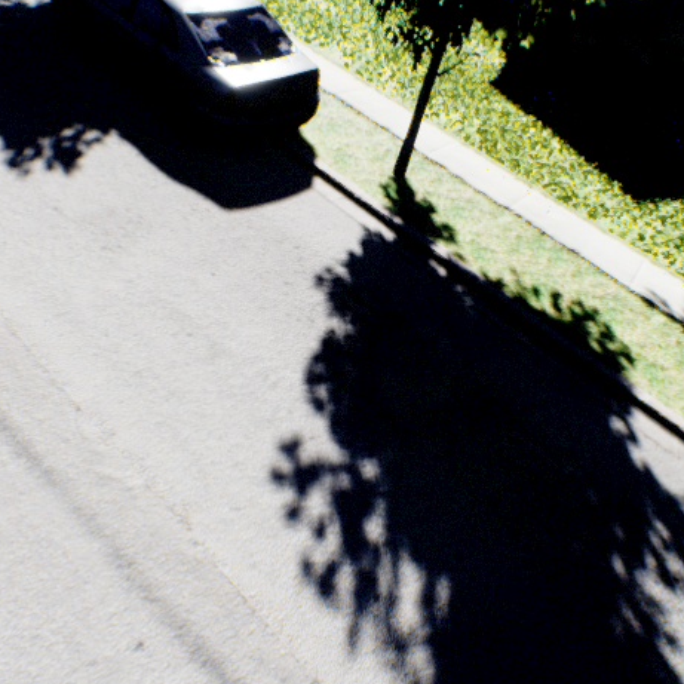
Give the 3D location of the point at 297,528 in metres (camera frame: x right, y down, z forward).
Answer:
(-0.32, 1.42, 3.86)

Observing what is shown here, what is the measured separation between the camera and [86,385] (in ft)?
13.9

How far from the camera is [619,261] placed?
288 inches

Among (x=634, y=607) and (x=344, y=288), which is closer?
(x=634, y=607)

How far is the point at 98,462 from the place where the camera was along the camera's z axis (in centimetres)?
387

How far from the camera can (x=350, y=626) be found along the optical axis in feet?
11.6

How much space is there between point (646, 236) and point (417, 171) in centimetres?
456

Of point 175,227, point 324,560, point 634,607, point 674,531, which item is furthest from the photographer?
point 175,227

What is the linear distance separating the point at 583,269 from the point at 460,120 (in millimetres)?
4553

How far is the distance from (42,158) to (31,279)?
209cm

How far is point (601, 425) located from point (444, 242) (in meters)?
3.06

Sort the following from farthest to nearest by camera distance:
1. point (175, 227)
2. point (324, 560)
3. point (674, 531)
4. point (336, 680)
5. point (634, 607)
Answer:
point (175, 227) → point (674, 531) → point (634, 607) → point (324, 560) → point (336, 680)

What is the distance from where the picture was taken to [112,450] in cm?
394

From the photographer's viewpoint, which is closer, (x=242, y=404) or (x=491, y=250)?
(x=242, y=404)

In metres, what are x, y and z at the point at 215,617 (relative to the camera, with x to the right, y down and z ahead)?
(-0.81, 1.81, 3.41)

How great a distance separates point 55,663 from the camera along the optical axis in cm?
312

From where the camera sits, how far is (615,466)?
488 centimetres

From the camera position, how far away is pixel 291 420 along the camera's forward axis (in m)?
4.42

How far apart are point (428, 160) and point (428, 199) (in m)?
1.25

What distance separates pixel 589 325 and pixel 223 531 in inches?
199

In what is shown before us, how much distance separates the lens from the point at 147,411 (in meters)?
4.19

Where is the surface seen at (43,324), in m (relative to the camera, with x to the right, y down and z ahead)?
(-2.65, -0.19, 4.50)

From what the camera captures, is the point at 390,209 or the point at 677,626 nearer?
the point at 677,626
